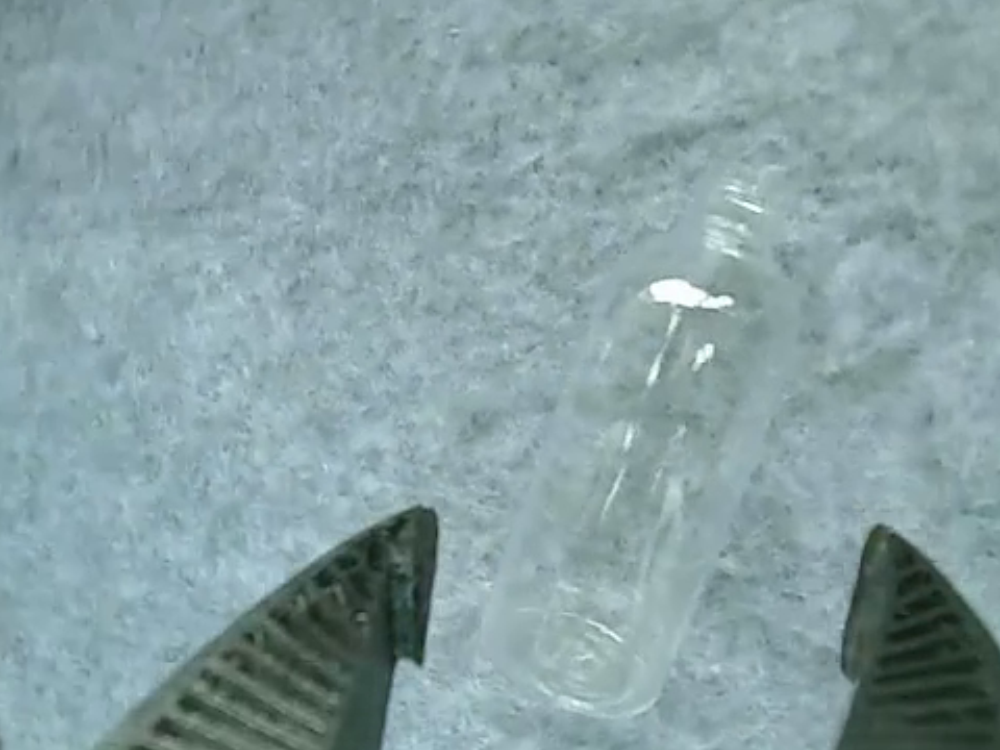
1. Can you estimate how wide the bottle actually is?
About 0.048m
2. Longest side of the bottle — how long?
About 0.130m
